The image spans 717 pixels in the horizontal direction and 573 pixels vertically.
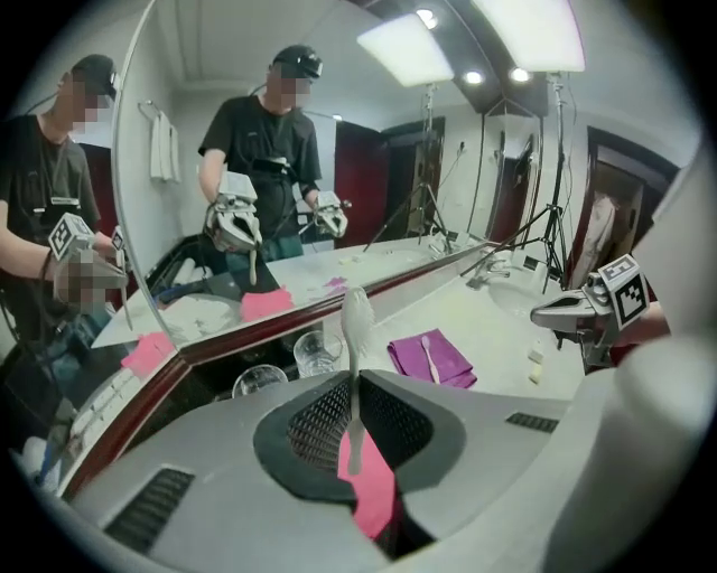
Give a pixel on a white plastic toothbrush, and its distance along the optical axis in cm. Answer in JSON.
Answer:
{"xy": [357, 323], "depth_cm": 10.8}

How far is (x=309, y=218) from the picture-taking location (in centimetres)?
242.6

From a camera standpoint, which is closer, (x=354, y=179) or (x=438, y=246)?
(x=438, y=246)

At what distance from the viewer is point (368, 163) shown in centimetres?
165.0

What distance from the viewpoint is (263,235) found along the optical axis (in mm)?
736

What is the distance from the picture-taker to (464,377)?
11.10 inches

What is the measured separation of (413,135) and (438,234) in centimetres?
121.1

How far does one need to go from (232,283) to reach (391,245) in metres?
1.000

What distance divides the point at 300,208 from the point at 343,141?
117.4 cm

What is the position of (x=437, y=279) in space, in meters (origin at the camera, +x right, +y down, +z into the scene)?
(0.304, -0.013, 0.579)

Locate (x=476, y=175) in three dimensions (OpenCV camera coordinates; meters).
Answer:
(1.018, -0.898, 1.079)

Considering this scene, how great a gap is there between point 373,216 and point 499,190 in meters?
1.359

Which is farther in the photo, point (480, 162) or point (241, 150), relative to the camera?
point (480, 162)

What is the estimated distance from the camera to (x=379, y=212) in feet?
6.609

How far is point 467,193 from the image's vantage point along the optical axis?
1188 mm

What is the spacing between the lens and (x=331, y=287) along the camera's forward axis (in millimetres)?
613

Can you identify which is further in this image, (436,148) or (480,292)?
(436,148)

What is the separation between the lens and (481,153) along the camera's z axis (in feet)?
3.215
